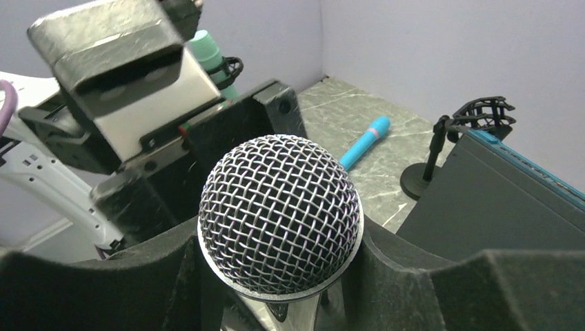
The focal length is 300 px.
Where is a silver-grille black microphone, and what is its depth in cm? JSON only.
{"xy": [281, 224], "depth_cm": 8.3}
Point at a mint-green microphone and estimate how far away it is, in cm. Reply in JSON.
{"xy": [203, 47], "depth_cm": 50.6}
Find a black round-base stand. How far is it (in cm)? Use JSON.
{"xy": [413, 183], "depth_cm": 66.5}
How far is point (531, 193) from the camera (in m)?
0.314
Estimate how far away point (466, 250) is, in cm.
37.6
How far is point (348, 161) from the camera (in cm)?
71.7
